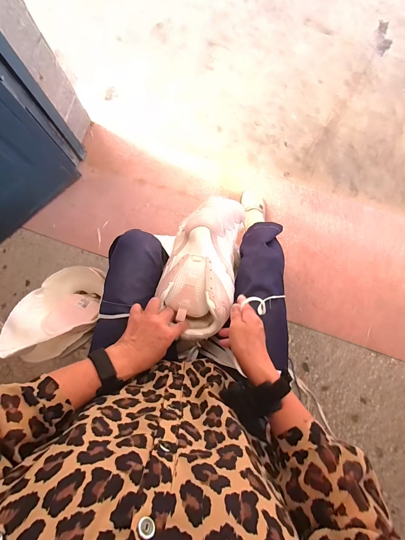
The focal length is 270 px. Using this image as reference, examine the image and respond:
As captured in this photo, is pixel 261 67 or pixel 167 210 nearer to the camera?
pixel 167 210

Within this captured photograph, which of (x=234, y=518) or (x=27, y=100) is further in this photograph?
(x=27, y=100)

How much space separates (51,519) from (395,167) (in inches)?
53.86

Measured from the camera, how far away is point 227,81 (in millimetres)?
1137

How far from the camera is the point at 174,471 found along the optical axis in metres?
0.230

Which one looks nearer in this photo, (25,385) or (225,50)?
(25,385)

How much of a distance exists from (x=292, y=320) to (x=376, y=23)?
1.463 m

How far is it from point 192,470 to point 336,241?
0.930 metres

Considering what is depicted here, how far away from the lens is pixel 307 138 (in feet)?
3.497

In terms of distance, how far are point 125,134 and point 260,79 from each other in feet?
2.072

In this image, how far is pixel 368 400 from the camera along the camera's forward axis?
2.867 ft

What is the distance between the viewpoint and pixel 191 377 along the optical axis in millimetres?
401

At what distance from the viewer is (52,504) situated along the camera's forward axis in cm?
18.7

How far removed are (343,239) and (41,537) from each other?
3.447 ft

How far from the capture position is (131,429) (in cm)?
29.1

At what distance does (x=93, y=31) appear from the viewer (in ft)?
3.962

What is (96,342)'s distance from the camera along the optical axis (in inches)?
19.46

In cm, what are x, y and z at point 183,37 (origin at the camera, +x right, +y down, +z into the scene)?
(-8.6, -104.9, 120.1)

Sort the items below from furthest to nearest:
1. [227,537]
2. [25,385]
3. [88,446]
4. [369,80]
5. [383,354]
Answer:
[369,80]
[383,354]
[25,385]
[88,446]
[227,537]

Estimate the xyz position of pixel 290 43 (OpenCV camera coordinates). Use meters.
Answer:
(0.397, -1.020, 1.196)

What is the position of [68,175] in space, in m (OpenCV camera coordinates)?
(-0.480, -0.338, 0.954)

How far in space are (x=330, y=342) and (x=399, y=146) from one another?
2.802ft

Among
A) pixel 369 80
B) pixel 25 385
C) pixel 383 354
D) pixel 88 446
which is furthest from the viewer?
pixel 369 80
